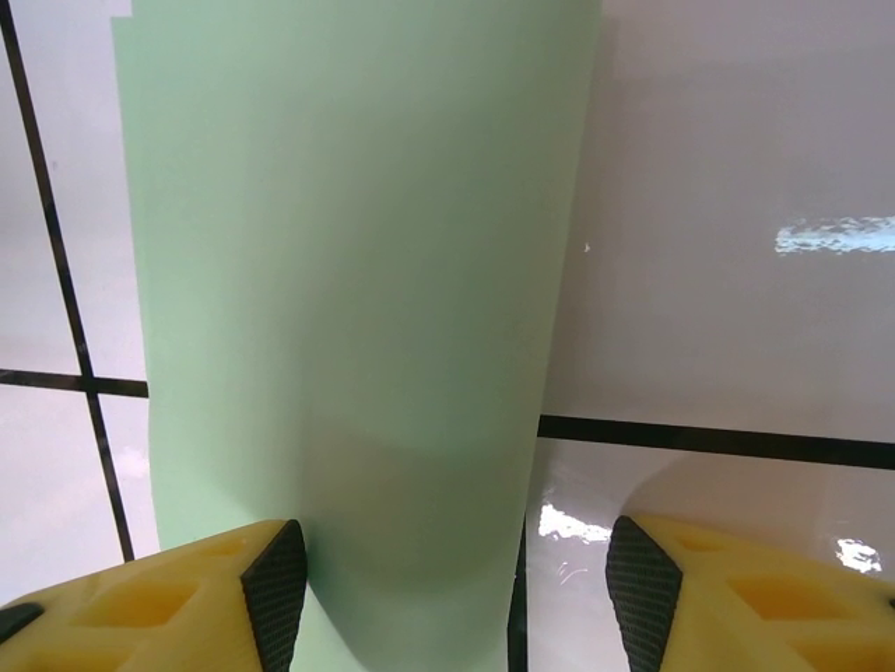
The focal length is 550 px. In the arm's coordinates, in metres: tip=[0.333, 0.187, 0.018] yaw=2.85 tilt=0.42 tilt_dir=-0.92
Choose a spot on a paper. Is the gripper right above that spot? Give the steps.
Paper: at (350, 280)
Spot straight below the gripper: (467, 532)
Offset right in the image ≈ -0.018 m
Offset up in the image ≈ 0.044 m
Image right, in the arm's axes = (cos(yaw), sin(yaw)) = (cos(2.85), sin(2.85)) = (-0.958, 0.287)
Image up, in the arm's axes = (-sin(yaw), cos(yaw)) = (-0.287, -0.958)
Move = offset right * image right + offset up * image up = -0.018 * (-0.958, 0.287) + 0.044 * (-0.287, -0.958) = (0.005, -0.047) m
New position = tip + move = (0.333, 0.187) + (0.005, -0.047) = (0.338, 0.140) m
Length of the move = sqrt(0.005^2 + (-0.047)^2) = 0.047 m
Lined up (within 0.02 m)? 0.047 >= 0.02, so no
